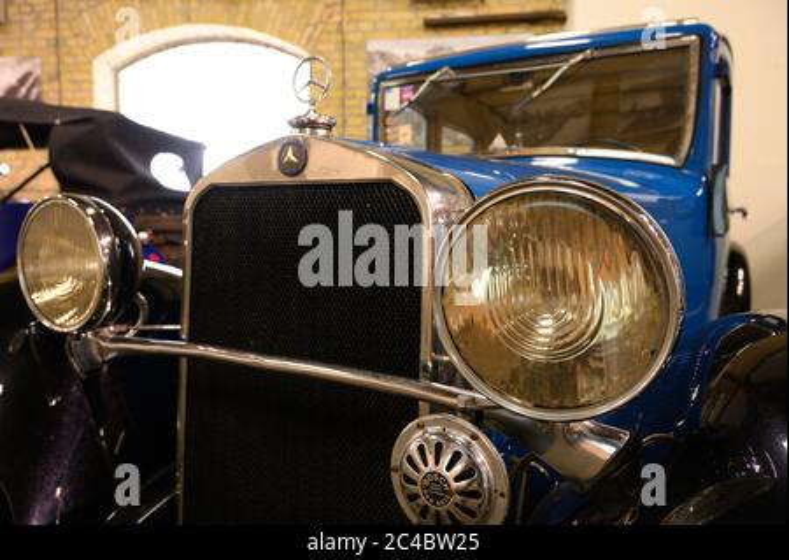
The estimated distance from the mercedes-benz star hood ornament at [312, 95] to the headlight lens at [560, 301] is 2.2 feet.
In real life, the mercedes-benz star hood ornament at [312, 95] is about 0.4 feet long.
The estimated width of the headlight lens at [560, 301] is 0.8 feet.
